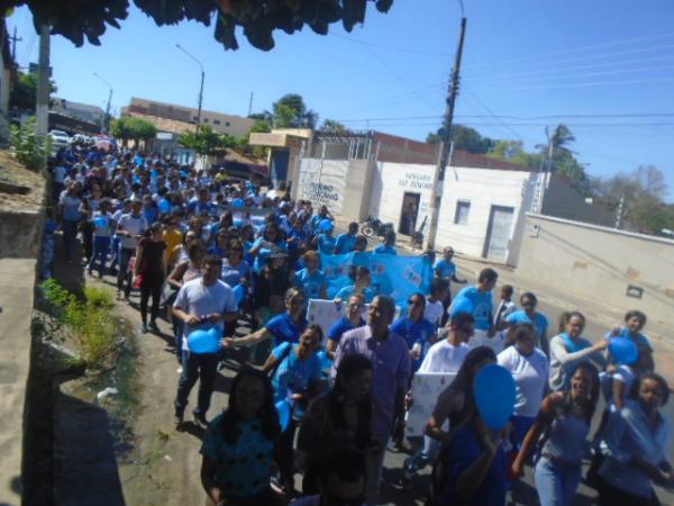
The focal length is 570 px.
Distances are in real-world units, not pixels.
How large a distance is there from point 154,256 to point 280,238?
2.06 m

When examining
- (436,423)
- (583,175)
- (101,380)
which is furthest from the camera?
(583,175)

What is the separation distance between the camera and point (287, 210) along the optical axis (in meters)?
13.6

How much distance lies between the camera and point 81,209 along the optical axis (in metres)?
10.7

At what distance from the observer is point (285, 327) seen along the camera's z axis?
4770 millimetres

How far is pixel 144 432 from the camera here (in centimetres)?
510

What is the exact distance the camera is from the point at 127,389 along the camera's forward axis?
19.5 feet

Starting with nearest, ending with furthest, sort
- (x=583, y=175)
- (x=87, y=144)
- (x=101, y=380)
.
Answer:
(x=101, y=380) → (x=87, y=144) → (x=583, y=175)

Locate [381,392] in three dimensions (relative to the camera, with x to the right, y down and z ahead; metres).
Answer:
(0.30, 0.94, 3.84)

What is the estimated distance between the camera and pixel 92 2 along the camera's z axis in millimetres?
2723

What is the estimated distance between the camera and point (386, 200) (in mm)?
31797

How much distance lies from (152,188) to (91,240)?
551 centimetres

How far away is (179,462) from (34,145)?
7.95 meters

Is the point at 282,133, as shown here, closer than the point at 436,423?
No

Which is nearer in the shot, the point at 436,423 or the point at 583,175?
the point at 436,423

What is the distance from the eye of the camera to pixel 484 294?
21.8 ft

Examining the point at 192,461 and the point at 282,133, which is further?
the point at 282,133

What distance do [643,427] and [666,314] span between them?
14.0 m

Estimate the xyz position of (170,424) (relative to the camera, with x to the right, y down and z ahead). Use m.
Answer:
(-1.54, 1.58, 5.26)

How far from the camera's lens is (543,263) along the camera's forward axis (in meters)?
19.9

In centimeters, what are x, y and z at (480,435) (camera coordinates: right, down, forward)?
(70, 89, 279)

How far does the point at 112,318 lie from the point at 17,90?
4000 centimetres

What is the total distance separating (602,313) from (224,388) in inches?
509
